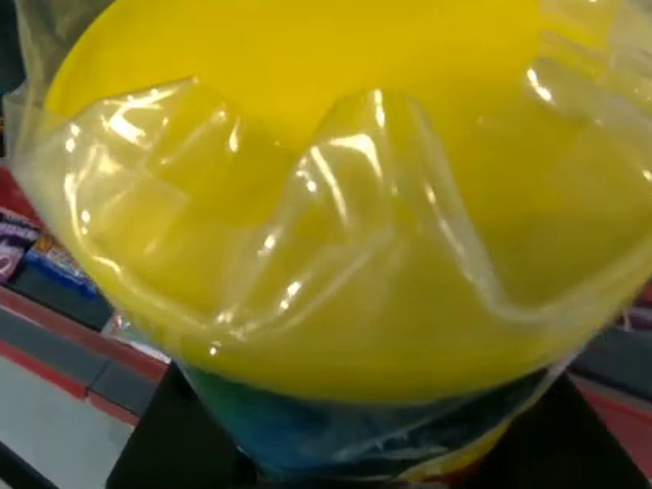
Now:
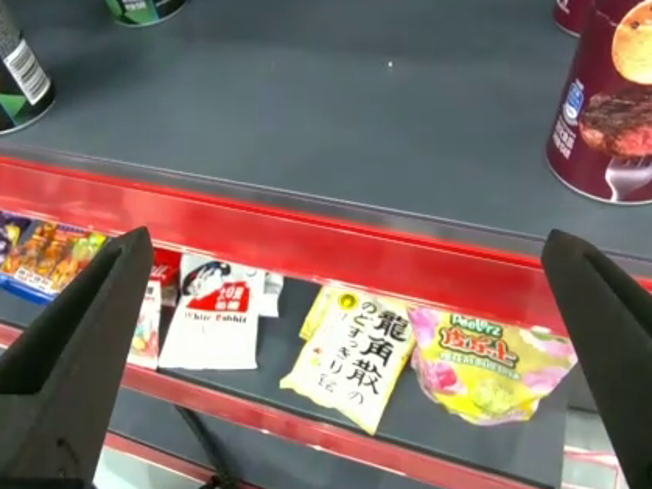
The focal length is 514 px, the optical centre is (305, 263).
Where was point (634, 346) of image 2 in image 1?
on the gripper
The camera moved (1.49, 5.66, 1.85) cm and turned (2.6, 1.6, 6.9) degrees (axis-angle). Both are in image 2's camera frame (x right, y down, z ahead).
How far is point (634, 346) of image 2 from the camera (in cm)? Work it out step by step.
In image 1: it moves with the camera, so can't triangulate
Depth ≈ 8.9 cm
